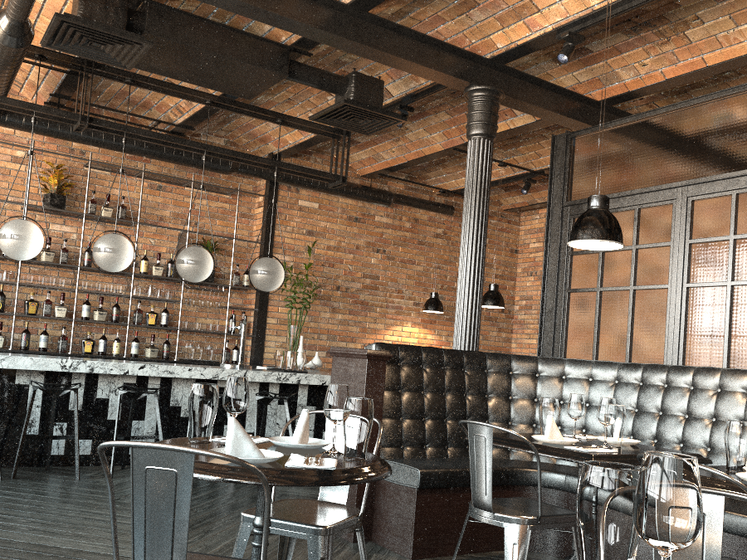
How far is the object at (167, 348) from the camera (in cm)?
852.4
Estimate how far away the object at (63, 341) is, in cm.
790.3
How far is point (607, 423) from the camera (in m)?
3.52
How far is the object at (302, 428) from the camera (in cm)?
273.6
